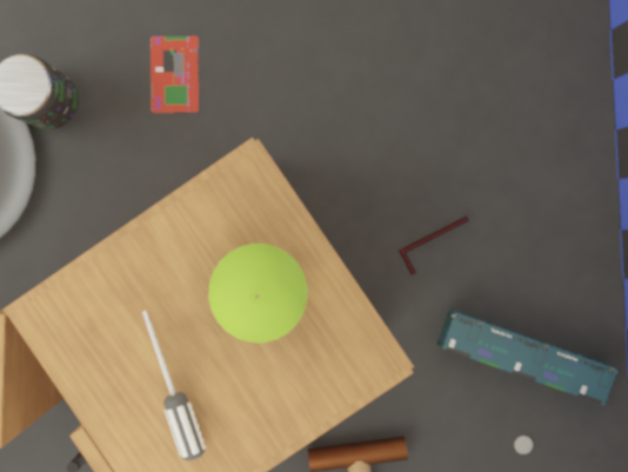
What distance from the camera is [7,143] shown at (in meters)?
1.05

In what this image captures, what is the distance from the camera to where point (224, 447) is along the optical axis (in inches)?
32.24

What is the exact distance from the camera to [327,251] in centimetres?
82.0

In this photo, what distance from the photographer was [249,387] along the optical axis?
32.24 inches

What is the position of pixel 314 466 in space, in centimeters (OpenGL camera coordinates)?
(0.0, -25.8, -105.5)

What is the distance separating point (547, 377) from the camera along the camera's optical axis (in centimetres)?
104.9

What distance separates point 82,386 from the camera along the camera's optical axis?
81.4 centimetres

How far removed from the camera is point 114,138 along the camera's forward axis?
1.07 meters

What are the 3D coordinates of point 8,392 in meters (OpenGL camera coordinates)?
(-0.274, -0.140, -0.831)

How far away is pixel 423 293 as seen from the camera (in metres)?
1.08

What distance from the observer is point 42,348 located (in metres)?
0.81

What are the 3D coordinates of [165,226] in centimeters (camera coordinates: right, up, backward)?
(-12.9, 0.8, -81.5)
